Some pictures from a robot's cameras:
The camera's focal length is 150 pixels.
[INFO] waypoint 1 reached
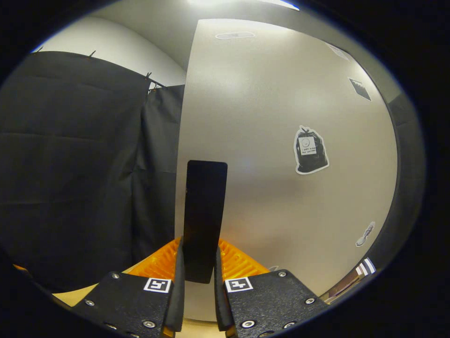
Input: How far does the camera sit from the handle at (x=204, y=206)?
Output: 118 mm from the camera.
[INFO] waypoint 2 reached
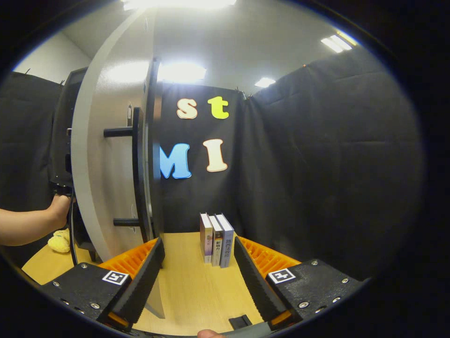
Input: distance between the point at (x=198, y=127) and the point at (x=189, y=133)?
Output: The distance is about 98 mm.
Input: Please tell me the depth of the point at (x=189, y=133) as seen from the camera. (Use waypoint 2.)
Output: Approximately 1138 mm.
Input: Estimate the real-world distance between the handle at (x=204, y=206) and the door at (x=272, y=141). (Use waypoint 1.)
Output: They're about 95 mm apart.
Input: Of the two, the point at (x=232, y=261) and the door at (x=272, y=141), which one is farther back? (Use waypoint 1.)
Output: The door at (x=272, y=141) is farther.
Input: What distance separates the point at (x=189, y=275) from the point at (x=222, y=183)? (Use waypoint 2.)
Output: 772 mm or so.
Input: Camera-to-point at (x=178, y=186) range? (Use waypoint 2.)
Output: About 1002 mm.
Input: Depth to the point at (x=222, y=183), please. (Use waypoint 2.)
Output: Somewhere near 1117 mm.
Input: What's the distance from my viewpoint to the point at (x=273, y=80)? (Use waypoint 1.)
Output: 139 mm.
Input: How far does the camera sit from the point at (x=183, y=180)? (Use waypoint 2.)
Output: I'd say 1026 mm.
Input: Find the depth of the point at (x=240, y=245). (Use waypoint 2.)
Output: Roughly 123 mm.
